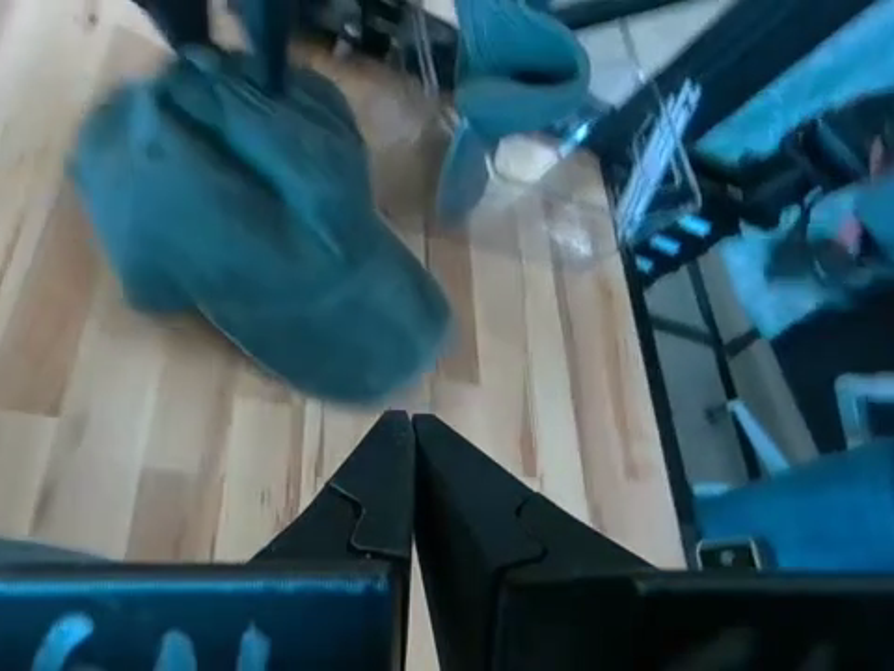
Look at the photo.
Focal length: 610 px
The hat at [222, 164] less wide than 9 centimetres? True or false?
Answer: false
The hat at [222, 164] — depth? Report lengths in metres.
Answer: 0.328
